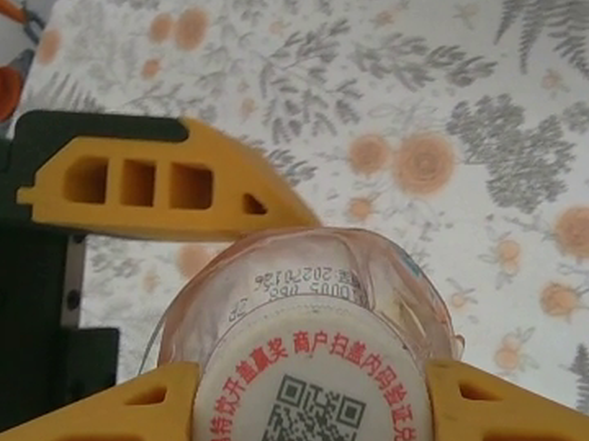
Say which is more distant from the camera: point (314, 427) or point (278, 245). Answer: I'd go with point (278, 245).
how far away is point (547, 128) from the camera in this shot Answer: The camera is 368mm from point (547, 128).
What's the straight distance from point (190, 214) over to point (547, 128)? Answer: 288mm
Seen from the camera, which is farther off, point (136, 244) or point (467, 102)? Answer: The more distant is point (136, 244).
